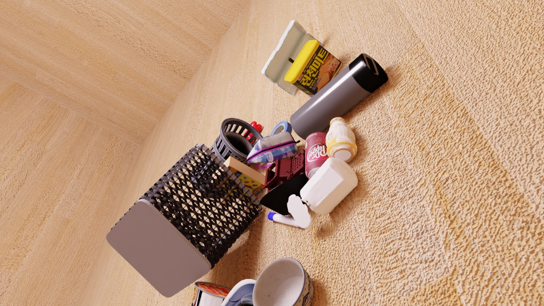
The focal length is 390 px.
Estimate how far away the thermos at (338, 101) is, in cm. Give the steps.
Edge pixels: (294, 131), (378, 64)
True size across the view ≈ 25.3 cm
Apparent size = √((378 - 294)² + (131 - 64)²) = 107 px
Depth = focal length · true size / apparent size = 390 · 25.3 / 107 = 92.2 cm
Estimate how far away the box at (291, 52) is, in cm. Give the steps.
Edge pixels: (304, 29), (273, 83)
True size across the view ≈ 19.5 cm
Apparent size = √((304 - 273)² + (83 - 29)²) = 62 px
Depth = focal length · true size / apparent size = 390 · 19.5 / 62 = 122.7 cm
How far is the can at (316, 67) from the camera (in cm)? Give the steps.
Edge pixels: (326, 50), (300, 89)
True size across the view ≈ 13.2 cm
Apparent size = √((326 - 300)² + (89 - 50)²) = 47 px
Depth = focal length · true size / apparent size = 390 · 13.2 / 47 = 109.5 cm
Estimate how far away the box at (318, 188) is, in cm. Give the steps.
Edge pixels: (294, 220), (350, 166)
True size across the view ≈ 15.4 cm
Apparent size = √((350 - 294)² + (220 - 166)²) = 78 px
Depth = focal length · true size / apparent size = 390 · 15.4 / 78 = 77.0 cm
